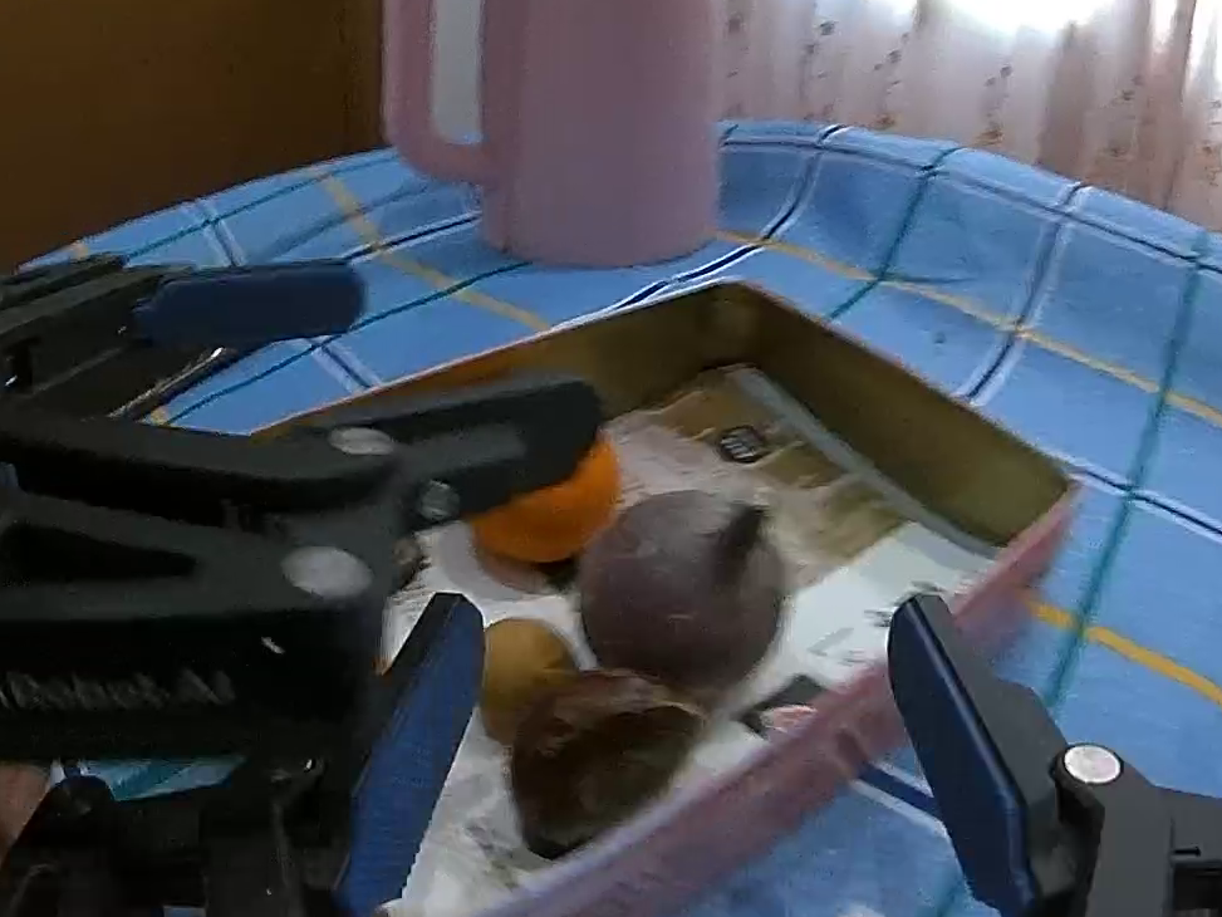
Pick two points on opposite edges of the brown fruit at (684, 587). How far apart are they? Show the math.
Real span ≈ 4.6 cm
Endpoints: (584, 554), (781, 620)
Span in the image = √((781 − 584)² + (620 − 554)²) = 208 px
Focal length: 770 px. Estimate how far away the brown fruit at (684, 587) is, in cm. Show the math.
Depth = focal length × real span ÷ span in the image = 770 × 4.6 ÷ 208 = 17.0 cm
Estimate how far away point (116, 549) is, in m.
0.057
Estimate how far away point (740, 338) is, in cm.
28.7
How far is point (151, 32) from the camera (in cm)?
73.6
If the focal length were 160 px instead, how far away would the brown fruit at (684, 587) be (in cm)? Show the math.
Depth = focal length × real span ÷ span in the image = 160 × 4.6 ÷ 208 = 3.5 cm
